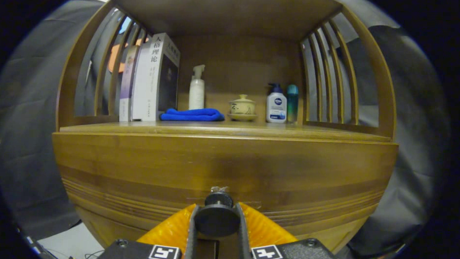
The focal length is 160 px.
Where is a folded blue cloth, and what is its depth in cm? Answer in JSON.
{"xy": [192, 115], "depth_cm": 34.0}
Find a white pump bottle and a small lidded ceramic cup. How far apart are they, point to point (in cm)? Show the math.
White pump bottle: pixel (276, 104), depth ≈ 43.0 cm
Small lidded ceramic cup: pixel (241, 107), depth ≈ 39.5 cm
Offset across the image ≈ 11.2 cm
Depth offset = 43.0 − 39.5 = 3.5 cm
Distance = √(offset across the image² + depth offset²) = √(11.2² + 3.5²) = 11.7 cm
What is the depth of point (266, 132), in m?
0.142
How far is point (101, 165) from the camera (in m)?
0.145
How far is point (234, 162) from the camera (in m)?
0.139
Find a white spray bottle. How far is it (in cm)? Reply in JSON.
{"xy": [197, 90], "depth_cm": 41.7}
